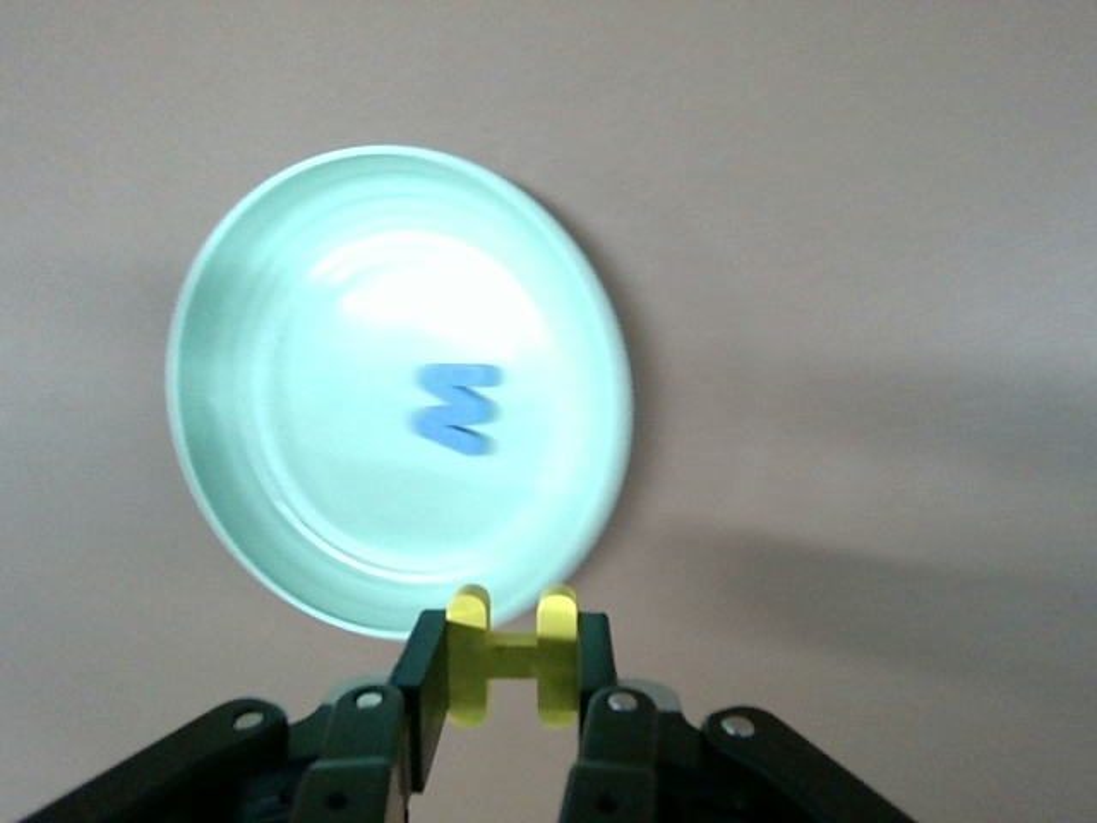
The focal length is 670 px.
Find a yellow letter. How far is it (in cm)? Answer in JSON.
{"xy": [499, 659], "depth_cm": 14.6}
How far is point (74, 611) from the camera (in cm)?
35.3
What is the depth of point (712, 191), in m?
0.253
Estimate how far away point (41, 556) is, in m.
0.353
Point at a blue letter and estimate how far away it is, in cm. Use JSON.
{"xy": [456, 407], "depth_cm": 27.9}
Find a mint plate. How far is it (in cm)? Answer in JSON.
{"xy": [259, 534], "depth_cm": 30.1}
